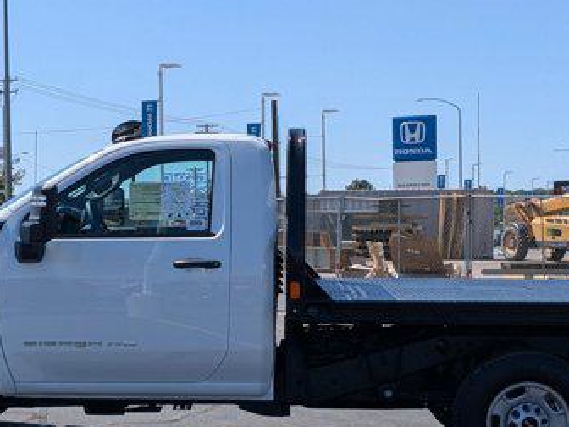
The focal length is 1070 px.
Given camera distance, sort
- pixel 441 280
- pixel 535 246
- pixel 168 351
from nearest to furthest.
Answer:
pixel 168 351 → pixel 441 280 → pixel 535 246

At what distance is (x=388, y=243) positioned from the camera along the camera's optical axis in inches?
856

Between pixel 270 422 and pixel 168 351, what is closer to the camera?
pixel 168 351

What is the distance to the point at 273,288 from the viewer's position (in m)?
6.85

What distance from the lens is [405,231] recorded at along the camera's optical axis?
22533 mm

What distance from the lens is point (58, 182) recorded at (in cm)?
689

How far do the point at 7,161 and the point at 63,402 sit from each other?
1108 inches

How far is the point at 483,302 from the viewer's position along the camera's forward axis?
681cm

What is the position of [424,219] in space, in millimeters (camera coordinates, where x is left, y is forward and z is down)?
(-3433, 26600, 150)

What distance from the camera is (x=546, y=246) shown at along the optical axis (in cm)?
2218

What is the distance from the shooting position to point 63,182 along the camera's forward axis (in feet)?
22.6

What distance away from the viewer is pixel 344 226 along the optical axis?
2380cm

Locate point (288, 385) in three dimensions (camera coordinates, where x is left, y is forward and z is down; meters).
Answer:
(-0.03, 6.97, 1.12)

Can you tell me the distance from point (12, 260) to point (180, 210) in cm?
111

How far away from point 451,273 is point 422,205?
10174mm

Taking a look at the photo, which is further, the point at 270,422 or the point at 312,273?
the point at 270,422

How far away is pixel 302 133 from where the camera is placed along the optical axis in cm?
699

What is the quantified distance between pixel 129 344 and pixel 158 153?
1.24 metres

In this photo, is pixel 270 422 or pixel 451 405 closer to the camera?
pixel 451 405

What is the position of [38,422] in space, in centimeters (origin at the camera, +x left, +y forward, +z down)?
(205, 881, 174)

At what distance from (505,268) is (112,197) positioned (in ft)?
52.0

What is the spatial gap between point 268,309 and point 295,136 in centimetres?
114

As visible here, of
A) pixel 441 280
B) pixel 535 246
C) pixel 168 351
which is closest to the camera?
pixel 168 351
